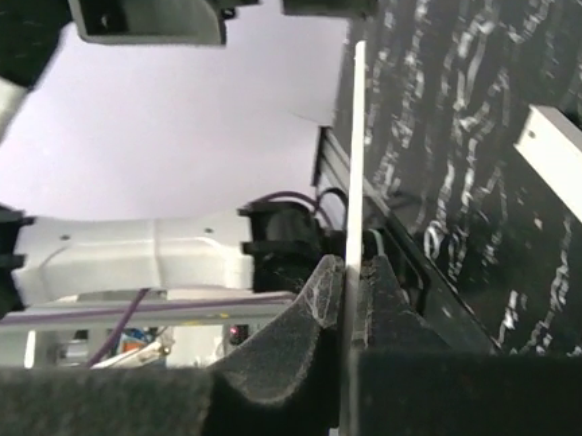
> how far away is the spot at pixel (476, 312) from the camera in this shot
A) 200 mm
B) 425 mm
B) 425 mm
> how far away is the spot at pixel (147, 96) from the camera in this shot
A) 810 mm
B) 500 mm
A) 810 mm
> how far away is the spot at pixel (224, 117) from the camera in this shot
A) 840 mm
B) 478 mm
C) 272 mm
A) 840 mm
